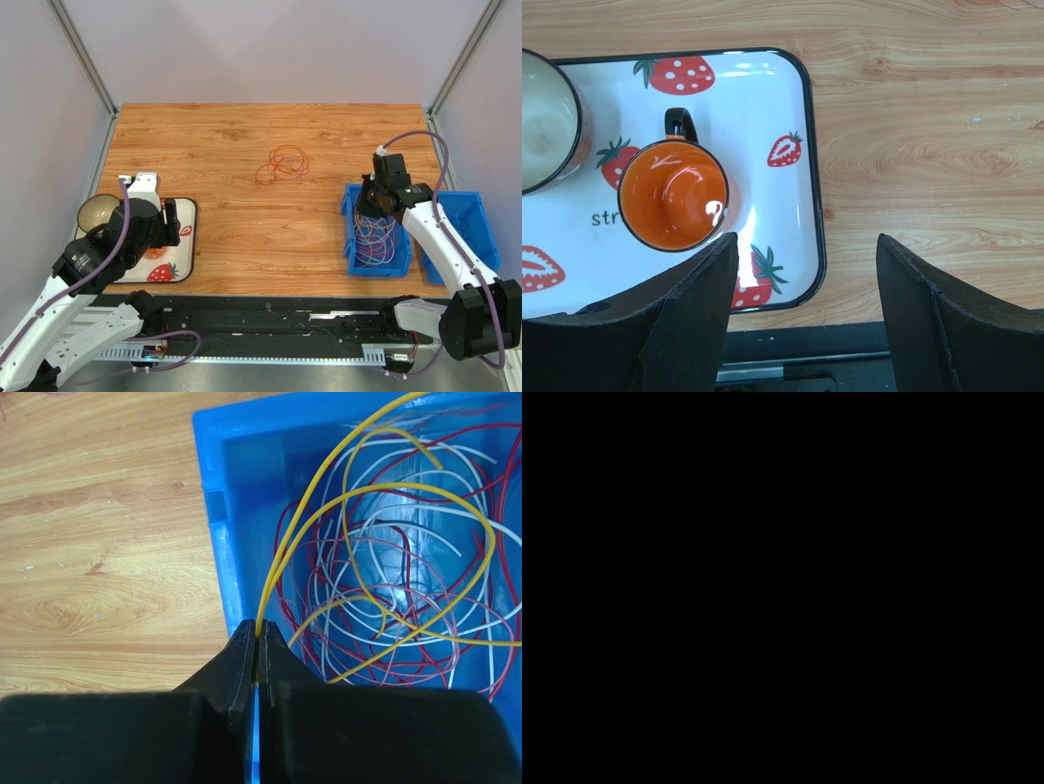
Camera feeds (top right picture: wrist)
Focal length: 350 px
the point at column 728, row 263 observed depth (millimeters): 130
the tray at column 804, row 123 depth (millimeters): 371
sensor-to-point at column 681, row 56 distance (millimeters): 372
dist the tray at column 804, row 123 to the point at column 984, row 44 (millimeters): 228
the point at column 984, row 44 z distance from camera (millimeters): 383
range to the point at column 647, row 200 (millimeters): 326
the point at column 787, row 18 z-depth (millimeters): 388
